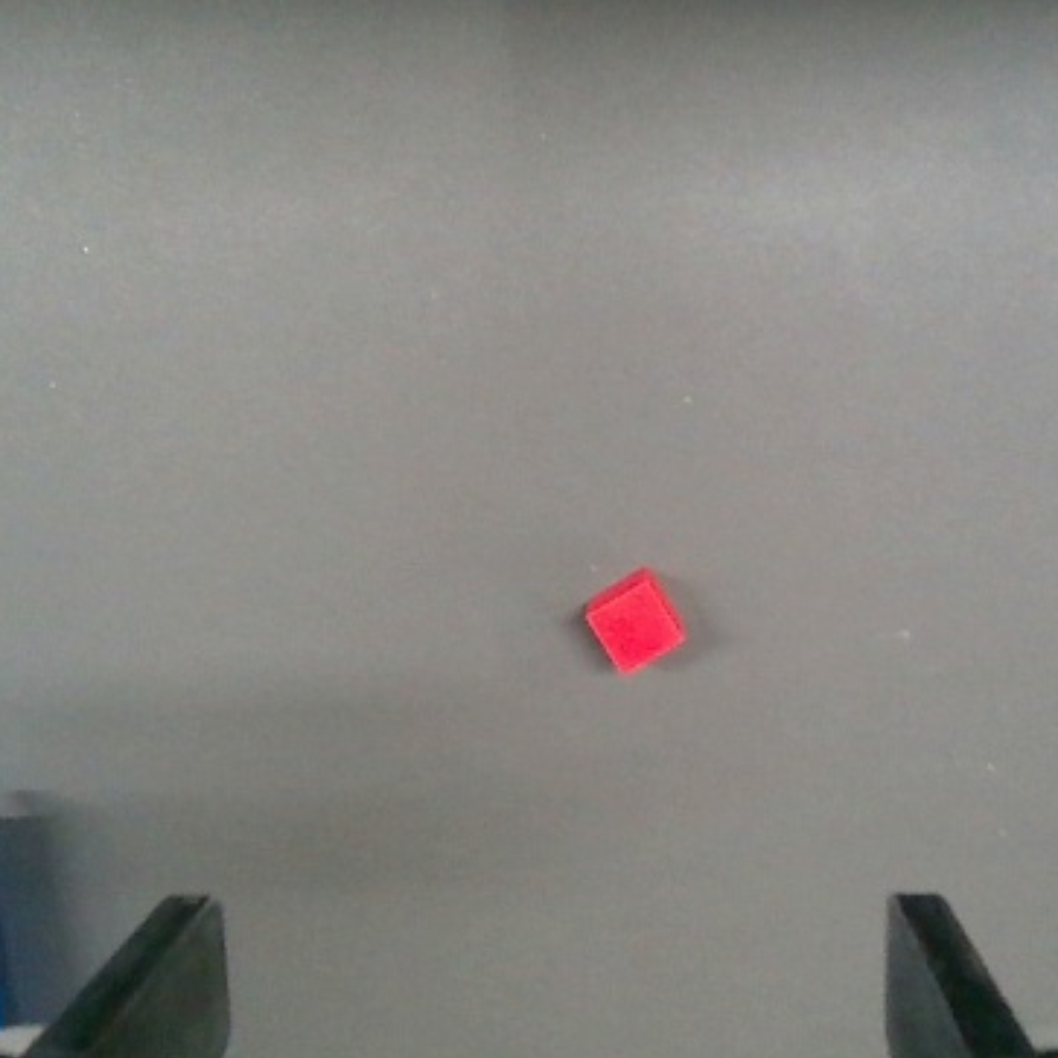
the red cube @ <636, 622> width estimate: 1.6 inches
